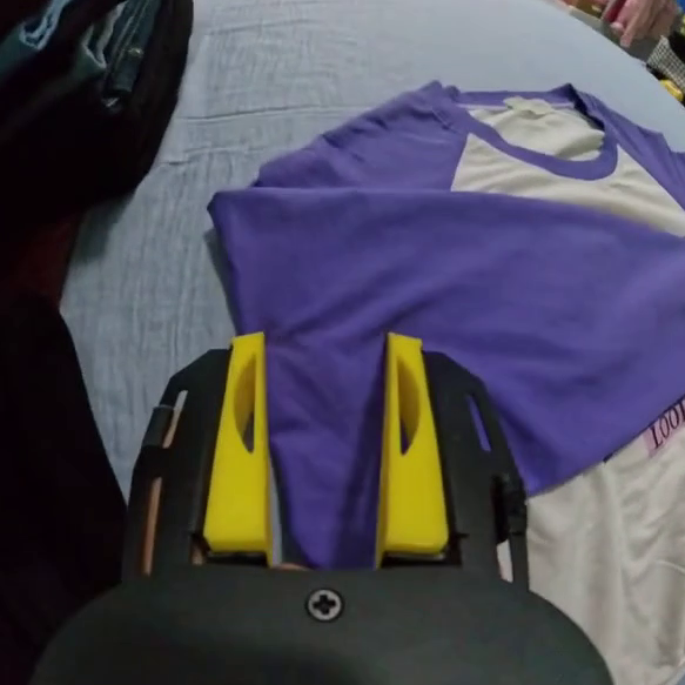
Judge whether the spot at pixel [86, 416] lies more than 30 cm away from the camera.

No.

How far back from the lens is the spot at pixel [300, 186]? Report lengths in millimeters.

194 mm.

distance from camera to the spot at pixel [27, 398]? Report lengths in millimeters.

125 mm.

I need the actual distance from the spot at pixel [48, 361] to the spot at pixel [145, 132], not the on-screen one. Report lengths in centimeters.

17.0 cm.

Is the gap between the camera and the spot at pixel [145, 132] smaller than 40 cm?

Yes.

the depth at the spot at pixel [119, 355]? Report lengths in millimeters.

176 mm.

